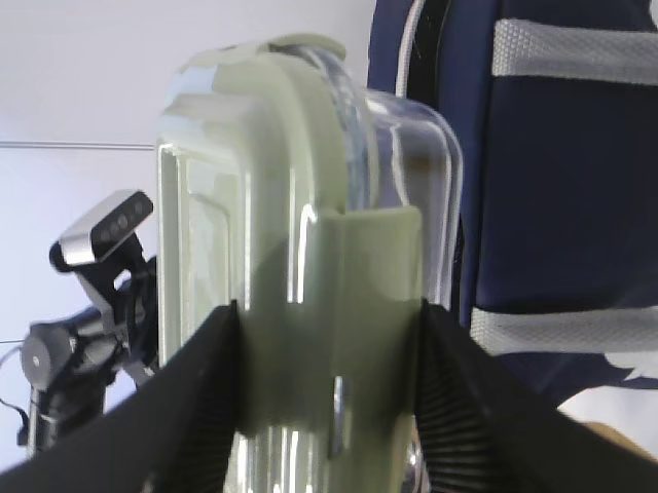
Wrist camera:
How far from pixel (597, 271) is pixel (363, 354)?
[A] 13.0 centimetres [B] 24.8 centimetres [C] 47.3 centimetres [D] 90.1 centimetres

A

How far from pixel (352, 410) is pixel (497, 469)?
[A] 2.3 centimetres [B] 1.3 centimetres [C] 3.8 centimetres

C

How far from pixel (413, 234) is pixel (324, 315)?

2.4 centimetres

By how much does the camera's distance to pixel (597, 271) exceed its distance to pixel (363, 354)?
[A] 33.7 centimetres [B] 9.1 centimetres [C] 17.5 centimetres [D] 64.6 centimetres

B

Depth reading at pixel (413, 234)?
[A] 2.5 centimetres [B] 10.1 centimetres [C] 4.0 centimetres [D] 6.3 centimetres

B

How far away does pixel (550, 52) sit from the point where this was shot?
[A] 36.4 centimetres [B] 16.6 centimetres [C] 3.5 centimetres [D] 7.6 centimetres

B

